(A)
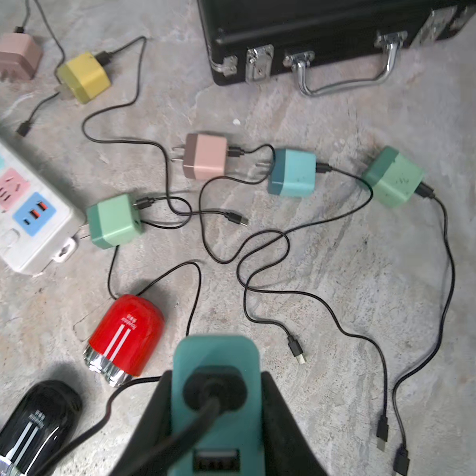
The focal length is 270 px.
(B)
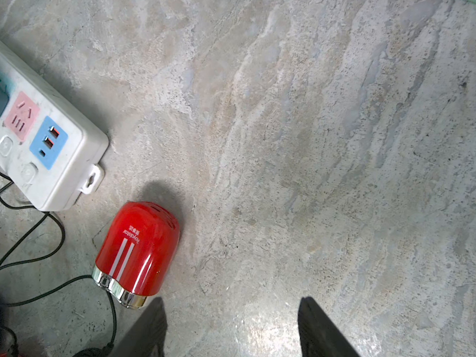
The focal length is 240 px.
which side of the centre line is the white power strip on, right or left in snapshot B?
left

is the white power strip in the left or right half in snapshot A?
left

